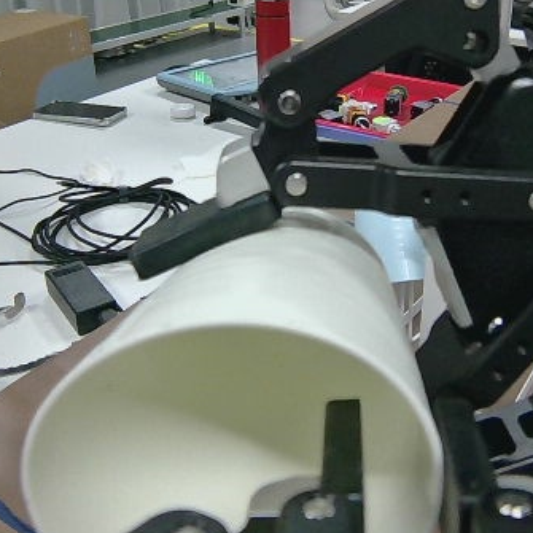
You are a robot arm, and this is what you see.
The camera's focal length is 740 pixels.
Is the target, the white cup @ (194,408), left or right of where the fingers are? Use a full sentence. Answer: With respect to the fingers, the white cup @ (194,408) is located on the left.
Depth to the white cup @ (194,408), please. Use a full sentence. Answer: The distance between the camera and the white cup @ (194,408) comes out to 15.2 cm.
